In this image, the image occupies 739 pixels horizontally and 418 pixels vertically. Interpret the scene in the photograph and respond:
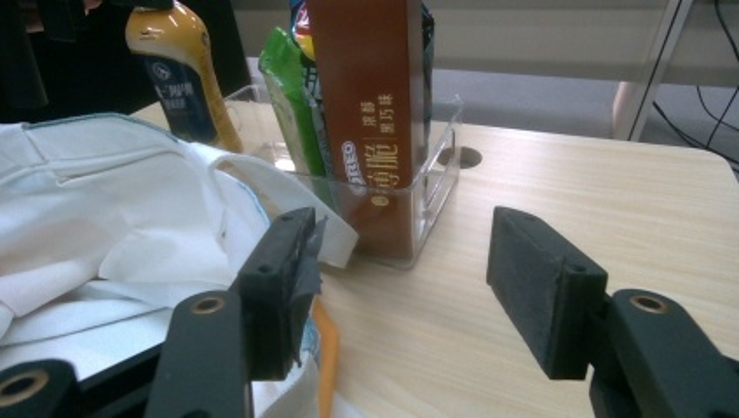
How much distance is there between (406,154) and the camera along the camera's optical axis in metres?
0.236

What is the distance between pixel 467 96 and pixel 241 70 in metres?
1.257

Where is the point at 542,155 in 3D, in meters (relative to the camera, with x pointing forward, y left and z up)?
(0.409, -0.188, 0.058)

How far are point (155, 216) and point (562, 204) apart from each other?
0.355 m

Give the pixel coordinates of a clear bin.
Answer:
[431, 187]

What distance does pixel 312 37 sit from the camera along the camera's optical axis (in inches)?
8.11

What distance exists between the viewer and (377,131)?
0.756 ft

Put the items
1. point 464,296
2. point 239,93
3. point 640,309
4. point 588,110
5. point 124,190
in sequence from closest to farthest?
point 640,309
point 464,296
point 124,190
point 239,93
point 588,110

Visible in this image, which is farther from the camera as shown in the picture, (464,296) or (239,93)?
(239,93)

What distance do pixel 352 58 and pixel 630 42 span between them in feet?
4.708

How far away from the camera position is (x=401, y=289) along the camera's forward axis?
11.13 inches

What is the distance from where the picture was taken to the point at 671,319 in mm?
61

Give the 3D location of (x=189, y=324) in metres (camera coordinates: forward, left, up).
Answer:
(0.061, 0.029, -0.019)

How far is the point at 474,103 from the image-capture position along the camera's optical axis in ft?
6.740

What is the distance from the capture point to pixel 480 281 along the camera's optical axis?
28.3cm

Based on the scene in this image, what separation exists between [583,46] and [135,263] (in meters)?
1.500

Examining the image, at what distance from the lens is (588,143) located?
421mm

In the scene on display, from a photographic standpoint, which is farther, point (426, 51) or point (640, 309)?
point (426, 51)
